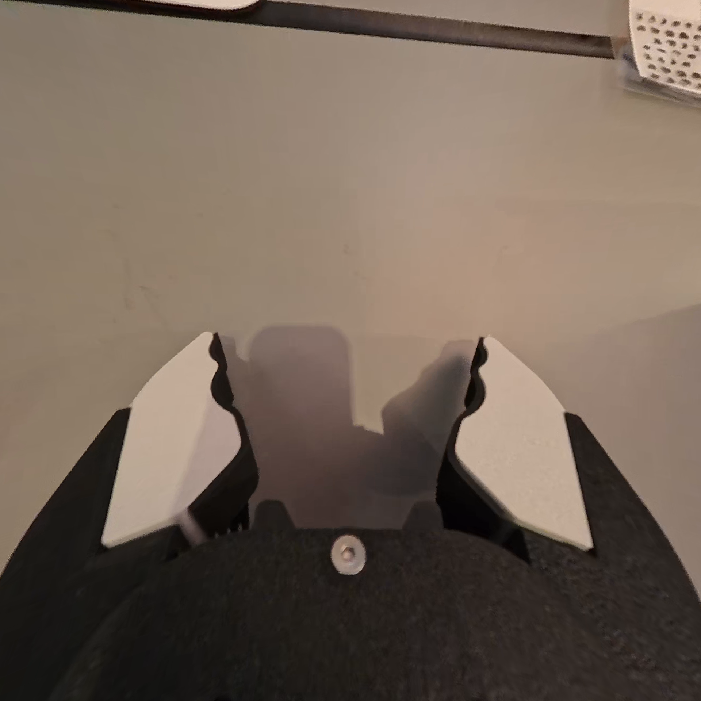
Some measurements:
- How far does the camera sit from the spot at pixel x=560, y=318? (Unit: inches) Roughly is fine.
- 6 in.
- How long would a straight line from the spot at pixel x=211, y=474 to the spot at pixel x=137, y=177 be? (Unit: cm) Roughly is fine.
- Around 18 cm.
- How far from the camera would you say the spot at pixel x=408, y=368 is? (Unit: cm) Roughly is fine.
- Around 15 cm.
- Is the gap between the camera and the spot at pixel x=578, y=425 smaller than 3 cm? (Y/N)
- N
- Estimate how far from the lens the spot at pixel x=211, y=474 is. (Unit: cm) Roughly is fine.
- The depth is 6 cm.
